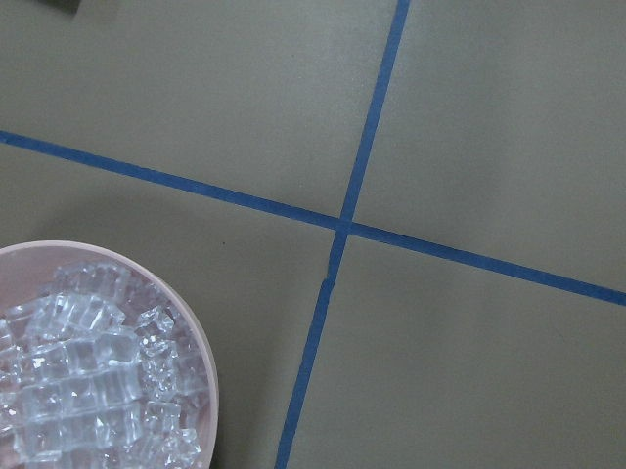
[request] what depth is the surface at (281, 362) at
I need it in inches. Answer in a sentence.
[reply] The surface at (281, 362) is at a depth of 14.0 in.
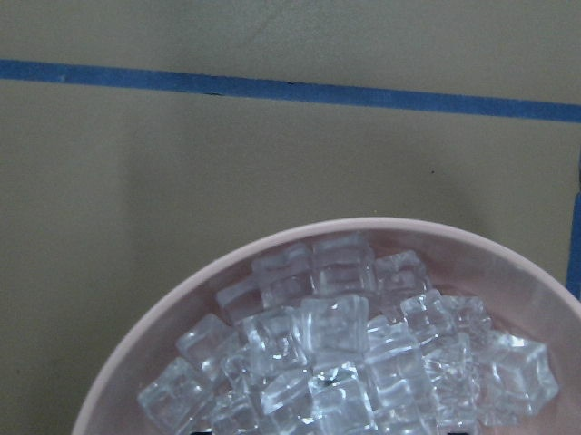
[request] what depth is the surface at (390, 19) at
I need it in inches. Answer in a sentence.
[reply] The surface at (390, 19) is at a depth of 8.9 in.
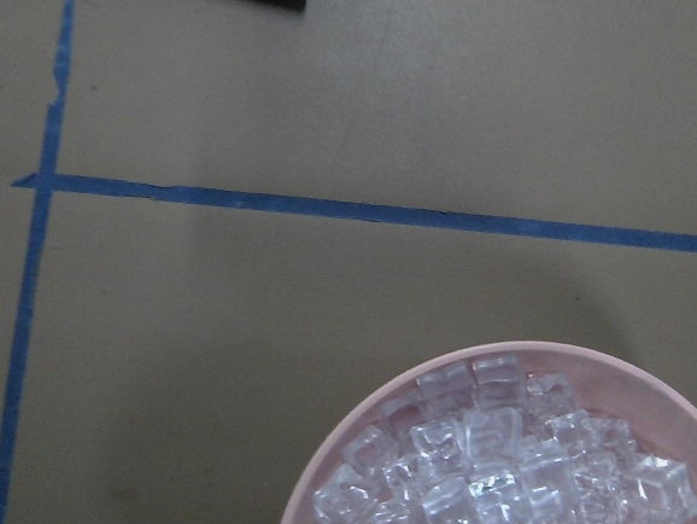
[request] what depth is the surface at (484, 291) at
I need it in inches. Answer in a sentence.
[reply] The surface at (484, 291) is at a depth of 12.2 in.
